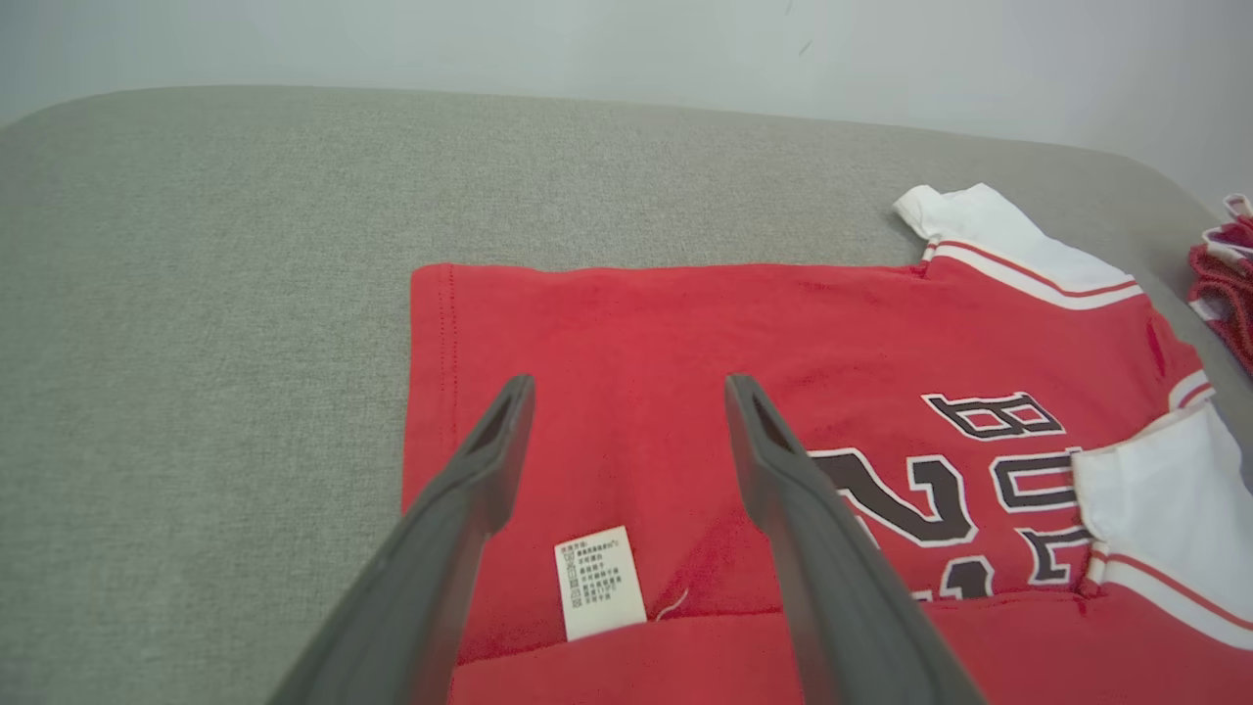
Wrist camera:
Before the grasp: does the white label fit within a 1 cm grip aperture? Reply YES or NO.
NO.

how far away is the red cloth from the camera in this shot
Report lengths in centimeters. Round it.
22 cm.

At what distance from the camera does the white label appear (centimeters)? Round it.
16 cm.

